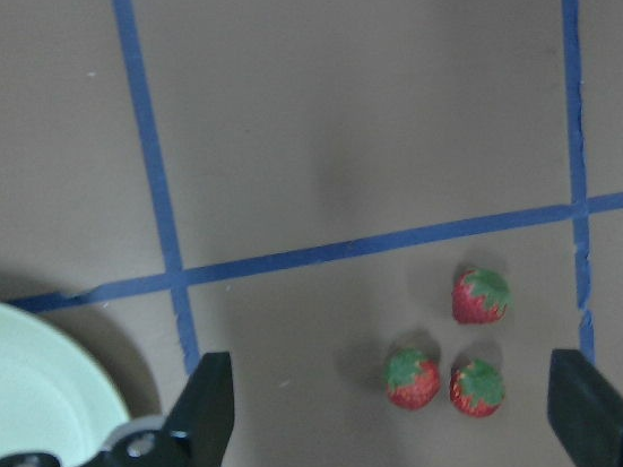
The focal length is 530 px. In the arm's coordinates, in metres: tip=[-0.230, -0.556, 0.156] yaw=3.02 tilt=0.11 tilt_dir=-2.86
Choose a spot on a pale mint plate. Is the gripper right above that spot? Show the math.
Pale mint plate: pixel (50, 401)
Spot straight below the gripper: (352, 262)
Error right in the picture ≈ -0.172 m
Error up in the picture ≈ -0.073 m
Picture right, in the arm's axes = (cos(yaw), sin(yaw)) = (cos(3.02), sin(3.02)) = (-0.993, 0.121)
Picture up, in the arm's axes = (-sin(yaw), cos(yaw)) = (-0.121, -0.993)
Move = error right · picture right + error up · picture up = -0.172 · (-0.993, 0.121) + (-0.073) · (-0.121, -0.993) = (0.180, 0.052) m
Goal = tip + move = (-0.230, -0.556) + (0.180, 0.052) = (-0.050, -0.504) m
Length of the move = √(0.180² + 0.052²) = 0.187 m
Lined up (within 0.02 m)? 0.187 ≥ 0.02, so no
